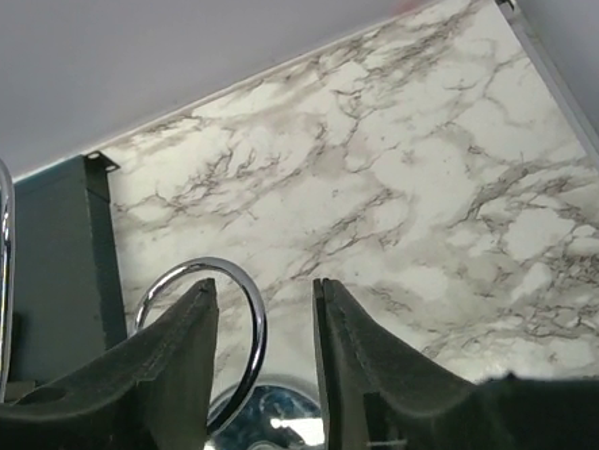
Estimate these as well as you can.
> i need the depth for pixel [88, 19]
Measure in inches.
approx. 19.2 inches
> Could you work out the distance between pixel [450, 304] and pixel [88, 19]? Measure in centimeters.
approx. 42.0 centimeters
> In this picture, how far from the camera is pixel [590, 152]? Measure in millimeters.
approx. 473 millimeters
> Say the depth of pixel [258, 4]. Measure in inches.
approx. 20.7 inches
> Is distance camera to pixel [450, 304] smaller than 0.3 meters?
no
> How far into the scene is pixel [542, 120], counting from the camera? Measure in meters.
approx. 0.490 meters
